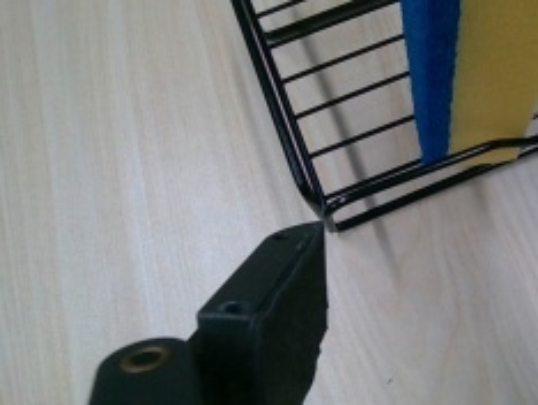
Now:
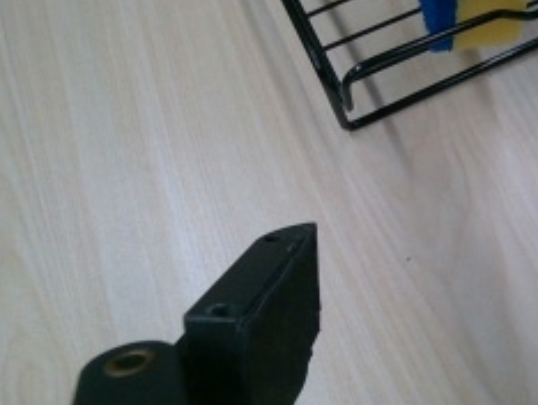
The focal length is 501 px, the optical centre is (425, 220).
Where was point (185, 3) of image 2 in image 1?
[178, 78]
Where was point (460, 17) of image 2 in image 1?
[453, 147]
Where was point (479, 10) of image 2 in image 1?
[473, 140]
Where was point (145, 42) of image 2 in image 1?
[135, 119]
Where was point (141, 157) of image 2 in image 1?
[120, 246]
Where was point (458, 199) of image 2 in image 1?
[447, 315]
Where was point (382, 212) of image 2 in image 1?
[366, 326]
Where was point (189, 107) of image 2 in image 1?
[174, 193]
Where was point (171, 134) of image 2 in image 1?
[153, 222]
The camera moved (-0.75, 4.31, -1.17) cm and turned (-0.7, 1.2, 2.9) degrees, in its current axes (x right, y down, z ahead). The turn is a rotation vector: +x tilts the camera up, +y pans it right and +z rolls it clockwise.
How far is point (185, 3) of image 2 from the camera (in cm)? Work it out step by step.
Same point in image 1: (178, 78)
Lens distortion: small
Corrected for the turn = (178, 78) rotated by (0.7, -1.2, -2.9) degrees = (157, 83)
Parallax in y = 83 − 3 = 80 px
Pixels from centre = 83 − 220 = -137 px
Depth = (focal length × move down − pixels from centre × move ahead) ÷ parallax = (501 × 4.31 − (-137) × (-1.17)) ÷ 80 = (2159.31 − 160.29) ÷ 80 = 1999.02 ÷ 80 = 25.0 cm
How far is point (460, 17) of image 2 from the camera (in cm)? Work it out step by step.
Same point in image 1: (453, 147)
Lens distortion: small
Corrected for the turn = (453, 147) rotated by (0.7, -1.2, -2.9) degrees = (439, 140)
Parallax in y = 140 − 17 = 123 px
Pixels from centre = 140 − 220 = -80 px
Depth = (focal length × move down − pixels from centre × move ahead) ÷ parallax = (501 × 4.31 − (-80) × (-1.17)) ÷ 123 = (2159.31 − 93.6) ÷ 123 = 2065.71 ÷ 123 = 16.8 cm
